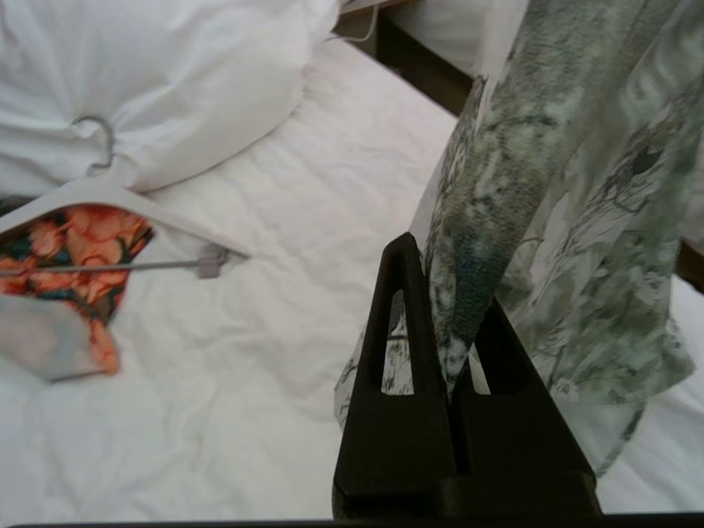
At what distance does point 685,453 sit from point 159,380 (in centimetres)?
64.2

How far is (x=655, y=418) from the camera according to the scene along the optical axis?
1.842 ft

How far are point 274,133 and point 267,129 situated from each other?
2.4 cm

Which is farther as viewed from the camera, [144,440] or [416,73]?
[416,73]

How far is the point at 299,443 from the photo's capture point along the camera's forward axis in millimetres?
563

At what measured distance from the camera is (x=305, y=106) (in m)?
0.976

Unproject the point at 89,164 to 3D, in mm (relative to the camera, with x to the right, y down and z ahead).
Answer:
(-388, -147, 741)

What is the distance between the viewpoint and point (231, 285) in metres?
0.708

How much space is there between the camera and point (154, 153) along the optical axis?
2.487 feet

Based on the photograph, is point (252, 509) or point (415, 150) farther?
point (415, 150)

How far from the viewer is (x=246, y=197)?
81.8cm

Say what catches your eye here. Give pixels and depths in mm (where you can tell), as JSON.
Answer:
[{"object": "orange floral garment", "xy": [90, 234], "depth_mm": 732}, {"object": "thicker white hanger", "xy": [127, 201]}]

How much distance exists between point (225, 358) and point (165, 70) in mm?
442

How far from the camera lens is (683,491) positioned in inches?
20.13

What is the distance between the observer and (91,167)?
0.741 metres

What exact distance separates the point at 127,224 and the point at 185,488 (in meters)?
0.406

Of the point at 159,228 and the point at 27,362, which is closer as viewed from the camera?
the point at 27,362

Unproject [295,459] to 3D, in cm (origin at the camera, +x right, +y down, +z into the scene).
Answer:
(-6.4, 22.4, 55.2)
